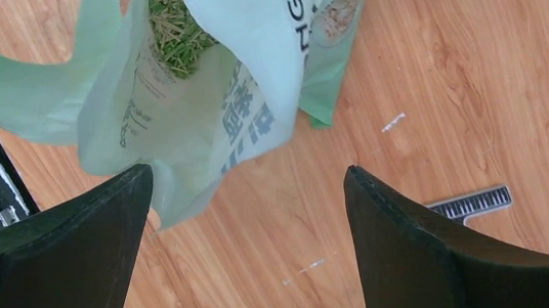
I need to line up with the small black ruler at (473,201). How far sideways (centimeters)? Looks like 20.1 cm to the right.
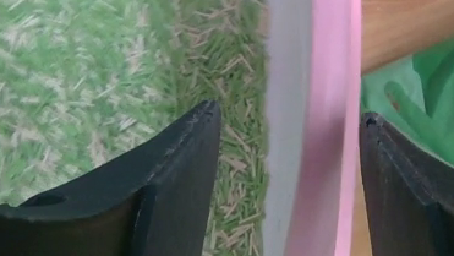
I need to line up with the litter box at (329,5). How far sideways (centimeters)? Looks like 1.2 cm to the right.
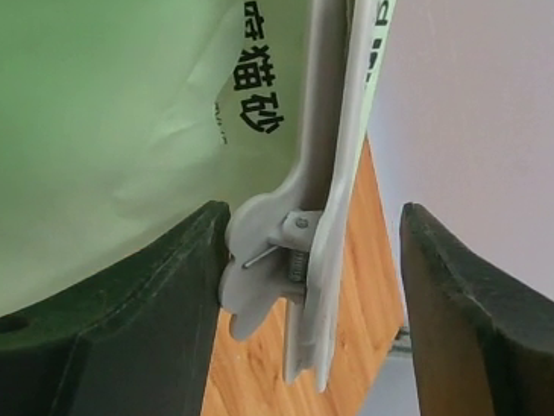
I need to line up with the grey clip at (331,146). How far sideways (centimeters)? Looks like 0.5 cm to the right.
